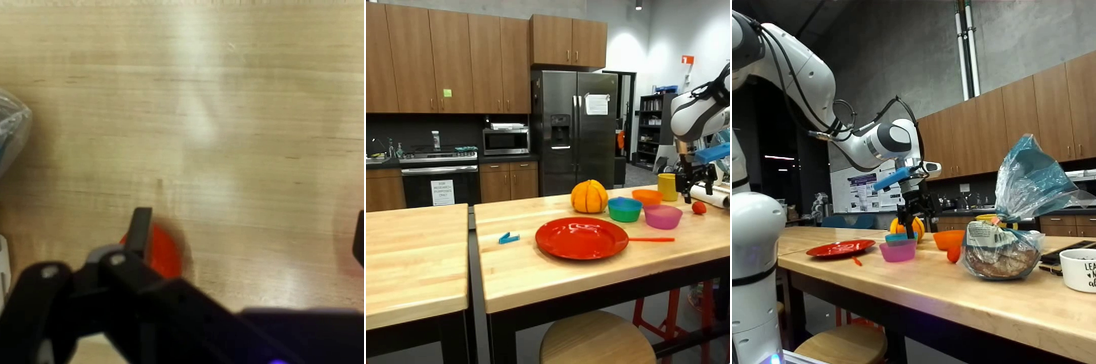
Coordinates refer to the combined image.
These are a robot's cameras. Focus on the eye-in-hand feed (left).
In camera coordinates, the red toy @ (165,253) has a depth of 0.236 meters.
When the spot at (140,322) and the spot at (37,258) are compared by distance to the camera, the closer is the spot at (140,322).
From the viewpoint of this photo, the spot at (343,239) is 0.229 meters away.
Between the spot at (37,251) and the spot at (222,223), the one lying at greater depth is the spot at (37,251).
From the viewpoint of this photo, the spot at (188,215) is 0.248 meters away.
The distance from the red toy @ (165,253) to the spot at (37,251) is 0.110 meters.
